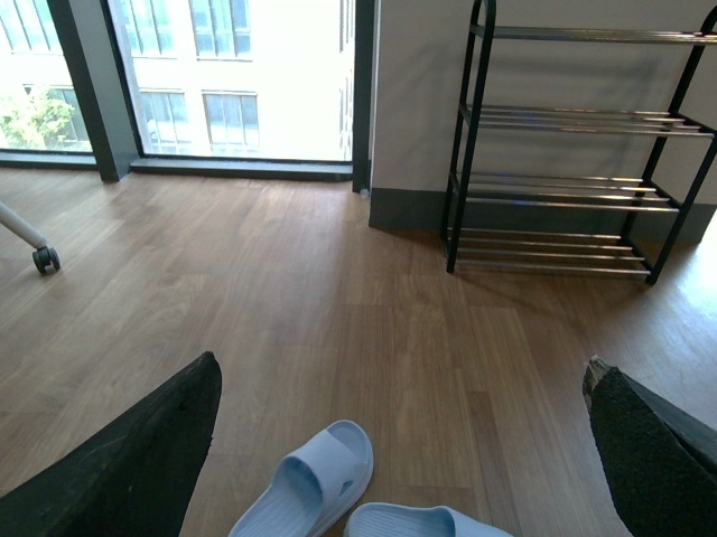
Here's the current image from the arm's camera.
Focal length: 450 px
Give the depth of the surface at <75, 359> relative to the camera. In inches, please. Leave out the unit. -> 30.9
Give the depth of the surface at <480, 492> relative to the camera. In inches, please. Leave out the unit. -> 23.1
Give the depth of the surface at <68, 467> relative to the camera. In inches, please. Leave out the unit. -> 2.6
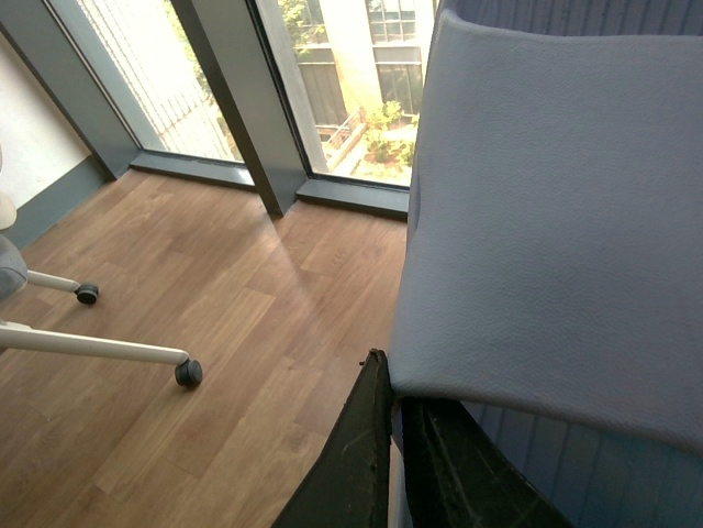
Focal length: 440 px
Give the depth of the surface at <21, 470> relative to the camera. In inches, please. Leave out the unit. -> 36.5
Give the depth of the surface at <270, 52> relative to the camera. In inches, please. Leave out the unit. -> 43.5
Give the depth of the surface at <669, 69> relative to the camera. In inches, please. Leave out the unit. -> 3.4
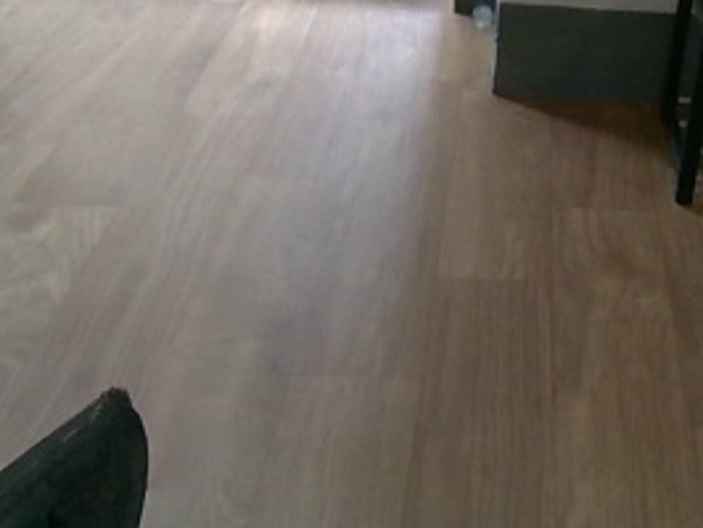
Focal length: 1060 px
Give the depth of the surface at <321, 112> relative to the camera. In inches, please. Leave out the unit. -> 48.3
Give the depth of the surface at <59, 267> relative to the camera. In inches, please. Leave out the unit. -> 38.7
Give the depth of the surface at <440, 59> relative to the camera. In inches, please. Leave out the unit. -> 52.7
